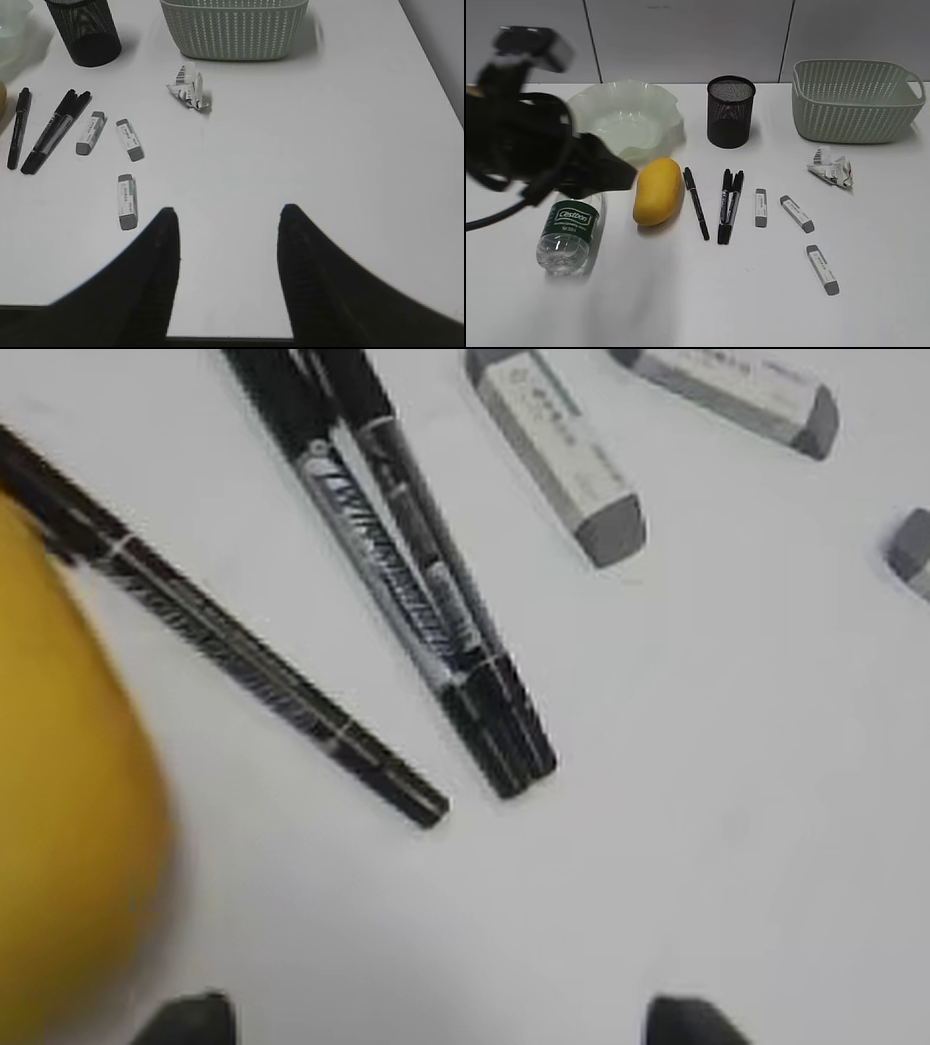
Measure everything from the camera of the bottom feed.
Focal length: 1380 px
From the lens, the spot at pixel [122, 580] is about 29.7 cm away.
From the lens, the spot at pixel [624, 695] is about 32.0 cm away.
From the lens, the spot at pixel [176, 614] is about 29.6 cm away.
From the lens, the spot at pixel [630, 395] is about 35.2 cm away.
From the lens, the spot at pixel [667, 554] is about 33.7 cm away.
From the lens, the spot at pixel [821, 608] is about 34.2 cm away.
Seen from the camera, the spot at pixel [548, 905] lies at a depth of 29.6 cm.
The distance separating the spot at pixel [176, 614] and the spot at pixel [630, 395] is roughly 13.2 cm.
